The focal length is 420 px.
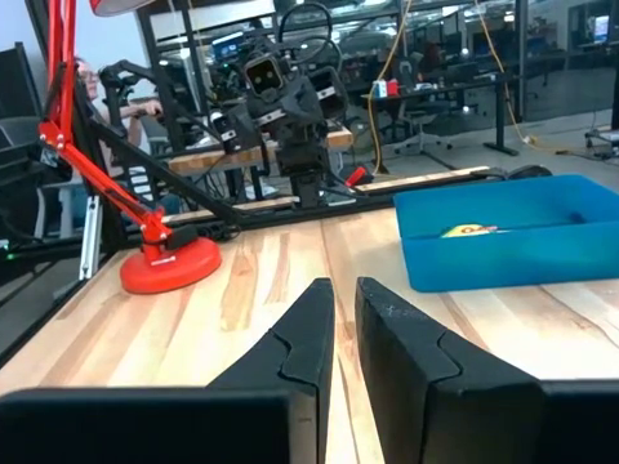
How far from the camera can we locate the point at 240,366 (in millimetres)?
64

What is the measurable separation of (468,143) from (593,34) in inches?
57.28

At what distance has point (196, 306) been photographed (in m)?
0.526

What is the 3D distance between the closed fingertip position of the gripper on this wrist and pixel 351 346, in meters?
0.305

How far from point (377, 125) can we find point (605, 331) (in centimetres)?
421.0

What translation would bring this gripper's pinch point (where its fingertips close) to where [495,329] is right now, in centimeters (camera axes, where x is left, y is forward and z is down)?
(-16.1, 28.0, 7.2)

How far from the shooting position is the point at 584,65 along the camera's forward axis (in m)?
4.209

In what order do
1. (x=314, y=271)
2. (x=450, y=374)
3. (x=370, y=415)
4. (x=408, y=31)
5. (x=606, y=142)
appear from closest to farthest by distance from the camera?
(x=450, y=374), (x=370, y=415), (x=314, y=271), (x=606, y=142), (x=408, y=31)

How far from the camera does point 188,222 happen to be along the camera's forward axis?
812mm

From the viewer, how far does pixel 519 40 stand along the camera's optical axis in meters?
4.081

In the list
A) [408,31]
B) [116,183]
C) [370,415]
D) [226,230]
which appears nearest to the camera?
[370,415]

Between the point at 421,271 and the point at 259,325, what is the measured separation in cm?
18.4

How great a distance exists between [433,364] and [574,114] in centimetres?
532.3

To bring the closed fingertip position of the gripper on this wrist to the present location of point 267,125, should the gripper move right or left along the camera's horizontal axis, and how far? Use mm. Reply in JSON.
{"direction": "left", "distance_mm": 70}

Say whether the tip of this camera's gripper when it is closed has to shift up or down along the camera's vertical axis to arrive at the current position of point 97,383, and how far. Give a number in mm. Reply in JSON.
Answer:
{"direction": "down", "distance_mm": 127}

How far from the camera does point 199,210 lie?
0.925 meters

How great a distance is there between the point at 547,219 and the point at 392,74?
3879mm

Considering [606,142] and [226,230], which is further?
[606,142]

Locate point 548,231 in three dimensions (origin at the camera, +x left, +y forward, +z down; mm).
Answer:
(-238, 417, -1)

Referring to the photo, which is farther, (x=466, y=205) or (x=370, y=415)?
(x=466, y=205)

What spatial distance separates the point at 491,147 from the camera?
14.140ft

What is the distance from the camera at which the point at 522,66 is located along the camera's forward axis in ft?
13.726

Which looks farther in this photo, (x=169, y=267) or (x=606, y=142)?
(x=606, y=142)

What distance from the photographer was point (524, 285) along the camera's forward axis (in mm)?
450

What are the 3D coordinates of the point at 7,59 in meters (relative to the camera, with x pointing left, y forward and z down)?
(2.106, 2.916, -1.198)

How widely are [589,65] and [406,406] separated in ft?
17.338

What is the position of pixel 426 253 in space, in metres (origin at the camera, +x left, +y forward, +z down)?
(-0.123, 0.446, 0.022)
